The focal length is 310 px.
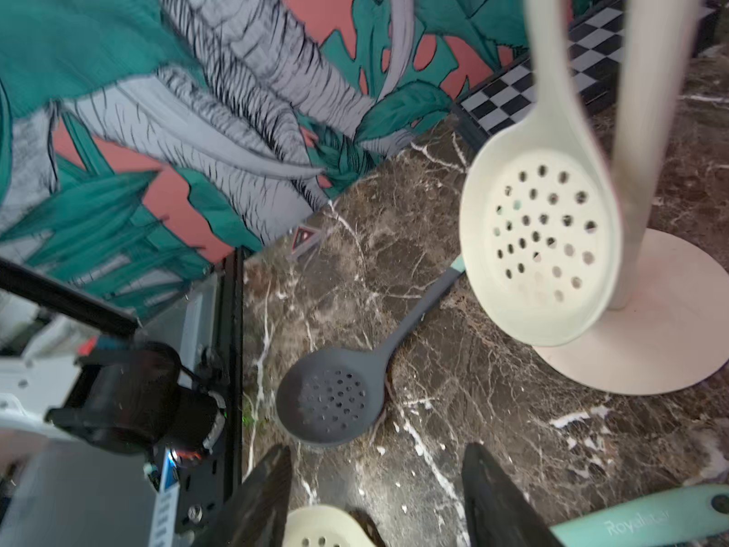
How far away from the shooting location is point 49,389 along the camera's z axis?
10.78 inches

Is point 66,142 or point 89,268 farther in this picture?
point 89,268

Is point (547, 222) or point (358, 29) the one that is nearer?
point (547, 222)

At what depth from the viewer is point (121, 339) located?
61.8 centimetres

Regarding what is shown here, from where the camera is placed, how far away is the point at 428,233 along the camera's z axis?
379 millimetres

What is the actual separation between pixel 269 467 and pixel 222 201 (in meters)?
0.54

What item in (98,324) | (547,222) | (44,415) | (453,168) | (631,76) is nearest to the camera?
(631,76)

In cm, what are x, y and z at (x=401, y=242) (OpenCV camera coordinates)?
(4.9, -3.6, 39.3)

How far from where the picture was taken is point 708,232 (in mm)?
233

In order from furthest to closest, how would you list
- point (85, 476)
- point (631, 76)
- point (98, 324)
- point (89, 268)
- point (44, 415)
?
point (98, 324) > point (89, 268) > point (85, 476) > point (44, 415) > point (631, 76)

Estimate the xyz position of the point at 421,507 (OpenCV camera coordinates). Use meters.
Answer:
(0.044, 0.170, 0.233)

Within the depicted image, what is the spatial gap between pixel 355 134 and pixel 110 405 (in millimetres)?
463

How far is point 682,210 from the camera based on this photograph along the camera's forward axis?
25.1 cm

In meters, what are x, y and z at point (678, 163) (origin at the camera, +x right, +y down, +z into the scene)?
(0.286, -0.093, 0.273)

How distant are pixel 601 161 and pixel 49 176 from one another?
2.093 feet

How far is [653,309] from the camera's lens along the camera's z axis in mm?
221

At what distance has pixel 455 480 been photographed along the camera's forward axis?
0.23m

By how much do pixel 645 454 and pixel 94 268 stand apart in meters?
0.76

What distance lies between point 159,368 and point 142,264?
350 mm

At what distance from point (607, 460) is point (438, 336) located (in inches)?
5.79

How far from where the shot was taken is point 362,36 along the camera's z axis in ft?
1.45

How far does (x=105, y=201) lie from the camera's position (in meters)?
0.49

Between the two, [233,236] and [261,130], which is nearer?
[261,130]
